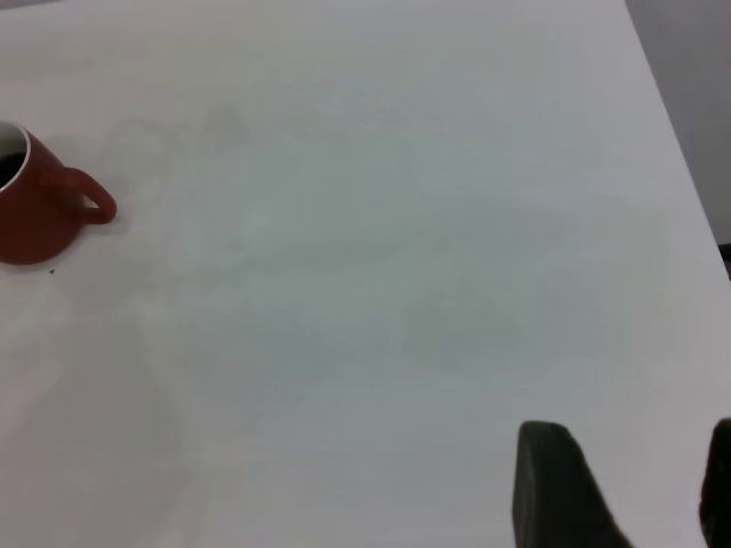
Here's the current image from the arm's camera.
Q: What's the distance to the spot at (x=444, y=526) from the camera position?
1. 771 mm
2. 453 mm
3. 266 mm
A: 2
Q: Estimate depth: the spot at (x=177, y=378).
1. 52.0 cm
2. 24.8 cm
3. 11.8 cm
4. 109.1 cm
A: 1
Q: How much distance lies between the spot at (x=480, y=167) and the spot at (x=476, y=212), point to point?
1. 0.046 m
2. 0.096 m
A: 1
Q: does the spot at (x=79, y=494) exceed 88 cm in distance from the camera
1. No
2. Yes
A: 1
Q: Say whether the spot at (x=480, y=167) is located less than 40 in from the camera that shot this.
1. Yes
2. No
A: 1
